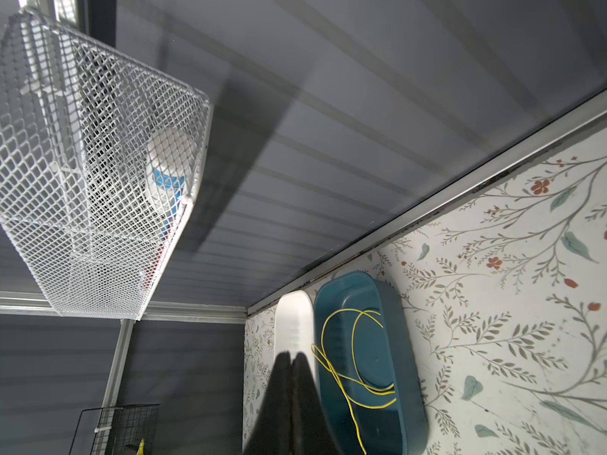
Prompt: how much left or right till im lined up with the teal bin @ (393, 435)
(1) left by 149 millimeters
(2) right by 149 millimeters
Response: 2

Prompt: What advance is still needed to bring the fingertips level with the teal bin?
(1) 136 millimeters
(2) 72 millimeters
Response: 1

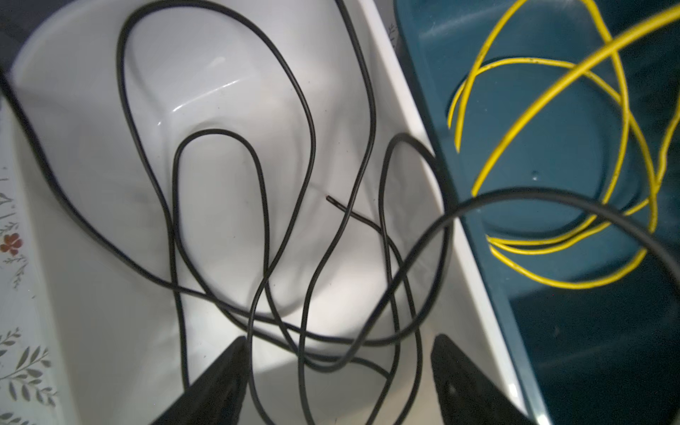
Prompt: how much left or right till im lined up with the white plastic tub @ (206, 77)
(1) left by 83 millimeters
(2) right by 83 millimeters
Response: 1

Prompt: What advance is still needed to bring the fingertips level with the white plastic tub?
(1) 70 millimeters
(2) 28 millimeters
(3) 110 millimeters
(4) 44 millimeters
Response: 3

